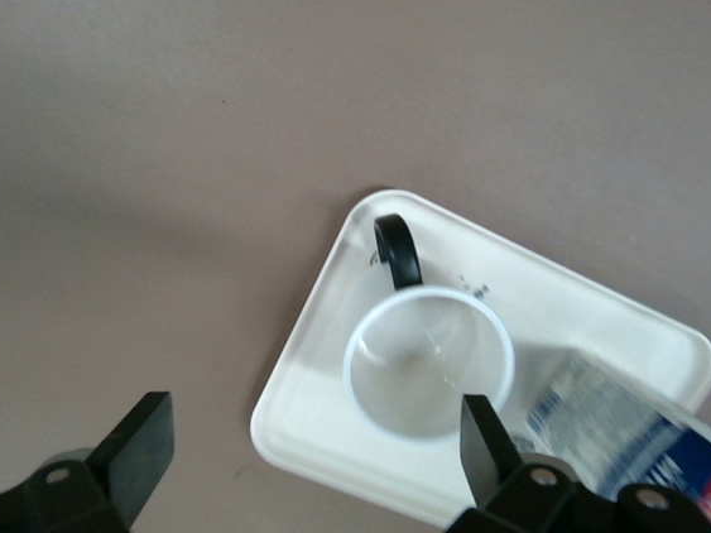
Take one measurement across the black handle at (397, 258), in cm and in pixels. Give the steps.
Real span ≈ 4.3 cm
Edge pixels: (387, 214), (405, 287)
Span in the image = sqrt((405 - 387)^2 + (287 - 214)^2) = 75 px
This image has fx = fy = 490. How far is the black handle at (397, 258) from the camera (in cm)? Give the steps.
Depth = focal length * real span / span in the image = 490 * 4.3 / 75 = 28.1 cm
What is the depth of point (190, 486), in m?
0.363
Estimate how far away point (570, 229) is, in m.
0.342
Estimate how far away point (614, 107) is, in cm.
32.7
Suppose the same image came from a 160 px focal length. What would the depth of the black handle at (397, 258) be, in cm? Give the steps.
Depth = focal length * real span / span in the image = 160 * 4.3 / 75 = 9.2 cm
